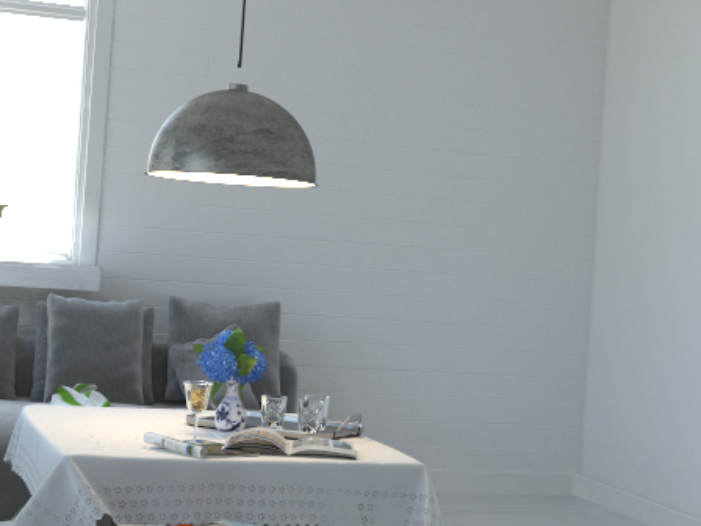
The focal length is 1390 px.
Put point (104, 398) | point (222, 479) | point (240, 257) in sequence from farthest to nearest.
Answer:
1. point (240, 257)
2. point (104, 398)
3. point (222, 479)

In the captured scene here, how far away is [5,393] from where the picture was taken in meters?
7.11

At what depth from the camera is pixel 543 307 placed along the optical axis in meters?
8.56

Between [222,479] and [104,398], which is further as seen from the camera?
[104,398]

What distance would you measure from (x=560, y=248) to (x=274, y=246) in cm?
182

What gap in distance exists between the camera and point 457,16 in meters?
8.37

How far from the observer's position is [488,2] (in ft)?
27.7

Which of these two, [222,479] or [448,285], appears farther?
[448,285]

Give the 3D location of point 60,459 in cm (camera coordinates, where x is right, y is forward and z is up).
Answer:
(-86, 409, -58)

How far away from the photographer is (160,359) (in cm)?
749

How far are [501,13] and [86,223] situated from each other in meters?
2.82

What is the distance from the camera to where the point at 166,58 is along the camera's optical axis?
788 centimetres

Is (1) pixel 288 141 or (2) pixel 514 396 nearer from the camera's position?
(1) pixel 288 141

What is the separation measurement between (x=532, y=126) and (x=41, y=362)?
10.9ft

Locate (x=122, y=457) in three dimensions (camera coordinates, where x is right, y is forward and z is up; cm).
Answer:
(-67, 407, -57)

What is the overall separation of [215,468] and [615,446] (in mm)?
4542

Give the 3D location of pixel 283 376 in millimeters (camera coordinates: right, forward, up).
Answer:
(-367, 7650, -624)

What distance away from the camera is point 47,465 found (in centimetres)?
427

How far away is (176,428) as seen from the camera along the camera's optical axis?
4866 mm

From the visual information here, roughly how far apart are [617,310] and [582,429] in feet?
2.73

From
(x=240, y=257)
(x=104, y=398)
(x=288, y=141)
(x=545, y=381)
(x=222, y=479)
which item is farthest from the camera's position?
(x=545, y=381)

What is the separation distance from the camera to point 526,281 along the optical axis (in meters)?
8.53

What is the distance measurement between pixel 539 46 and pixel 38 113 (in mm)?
3052
